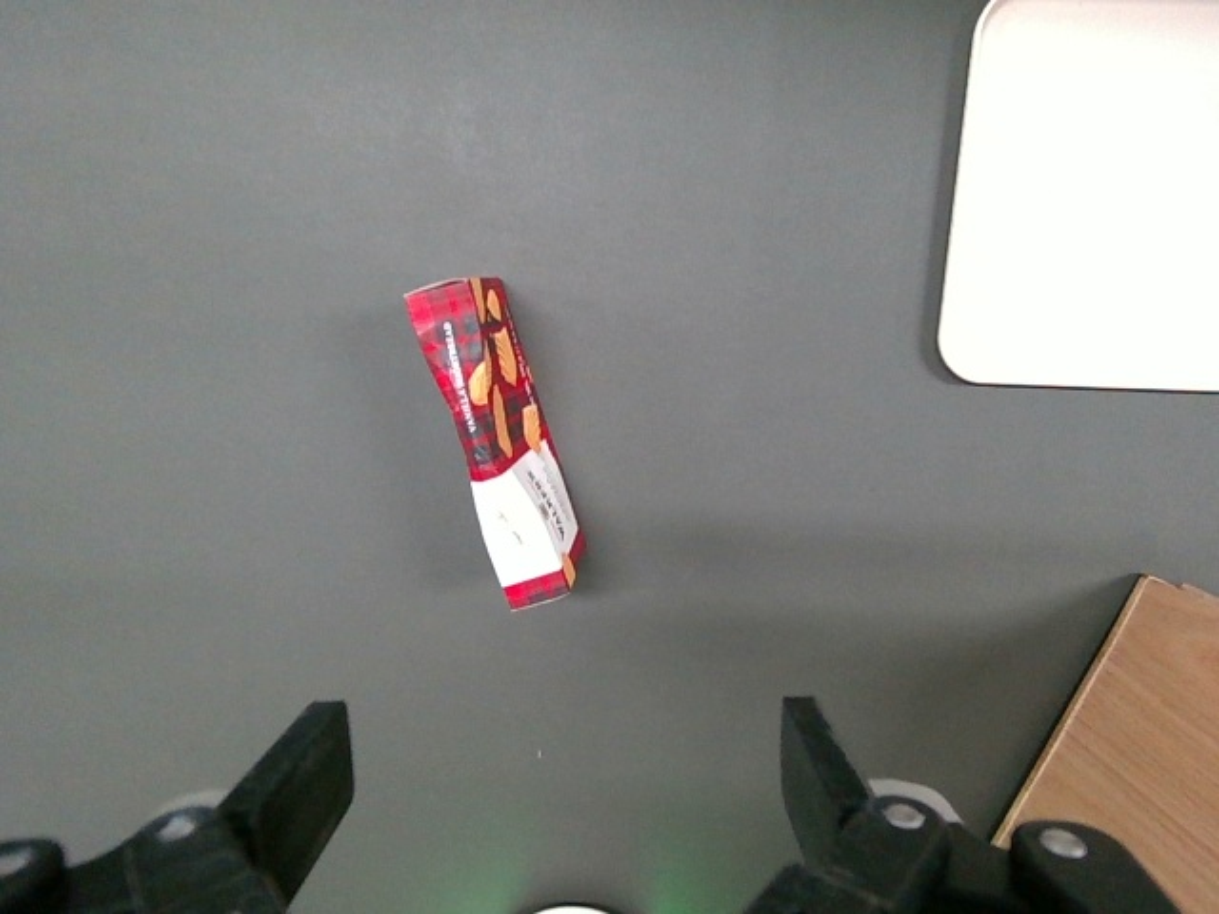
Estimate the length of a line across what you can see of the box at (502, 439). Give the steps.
Real span ≈ 21.5 cm
Edge pixels: (449, 280), (555, 596)
Apparent span = √((555 - 449)² + (596 - 280)²) = 333 px
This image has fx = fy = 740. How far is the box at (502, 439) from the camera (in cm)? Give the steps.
Depth = focal length · real span / apparent span = 740 · 21.5 / 333 = 47.8 cm
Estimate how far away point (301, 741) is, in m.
0.129
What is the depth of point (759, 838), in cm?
63.1
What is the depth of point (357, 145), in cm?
51.6
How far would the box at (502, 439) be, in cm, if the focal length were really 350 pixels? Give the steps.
Depth = focal length · real span / apparent span = 350 · 21.5 / 333 = 22.6 cm
